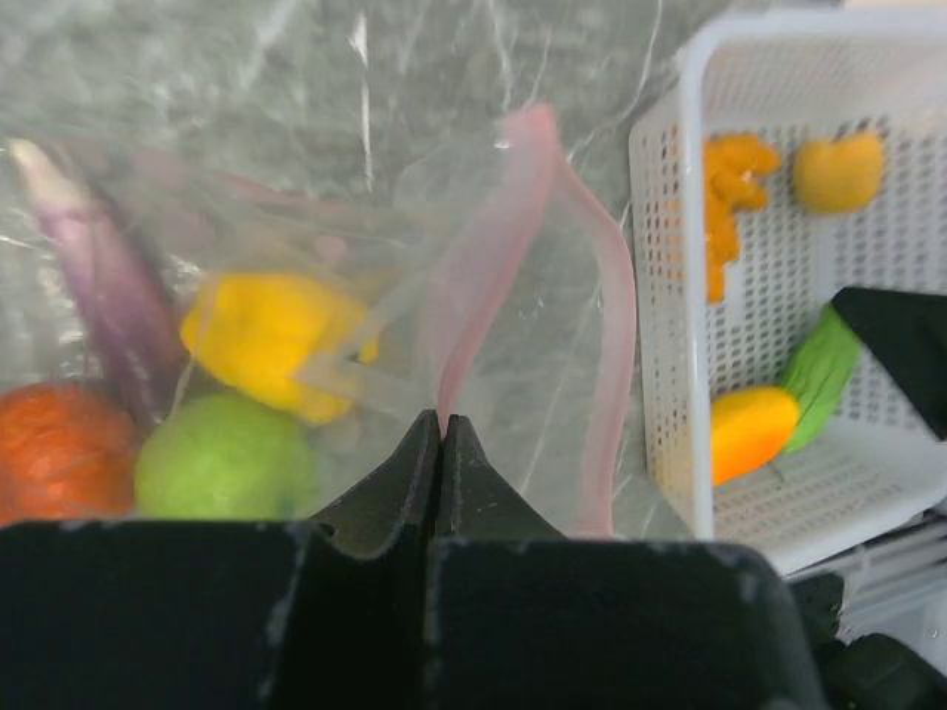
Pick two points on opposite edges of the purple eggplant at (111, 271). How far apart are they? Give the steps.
Actual span ≈ 4.0 cm
Edges: (70, 290), (144, 258)
Apparent span = √((144 - 70)² + (290 - 258)²) = 81 px
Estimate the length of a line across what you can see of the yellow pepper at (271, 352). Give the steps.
Actual span ≈ 7.1 cm
Edges: (251, 395), (307, 279)
Apparent span = √((307 - 251)² + (395 - 279)²) = 129 px
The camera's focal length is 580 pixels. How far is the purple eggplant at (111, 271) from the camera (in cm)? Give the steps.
Depth = focal length · actual span / apparent span = 580 · 4.0 / 81 = 28.6 cm
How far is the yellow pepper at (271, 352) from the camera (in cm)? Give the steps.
Depth = focal length · actual span / apparent span = 580 · 7.1 / 129 = 31.9 cm
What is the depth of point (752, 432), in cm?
42.3
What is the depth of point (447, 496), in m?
0.092
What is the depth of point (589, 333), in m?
0.428
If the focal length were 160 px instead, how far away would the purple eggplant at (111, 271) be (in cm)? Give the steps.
Depth = focal length · actual span / apparent span = 160 · 4.0 / 81 = 7.9 cm
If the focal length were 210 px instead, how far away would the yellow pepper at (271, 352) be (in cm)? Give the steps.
Depth = focal length · actual span / apparent span = 210 · 7.1 / 129 = 11.6 cm
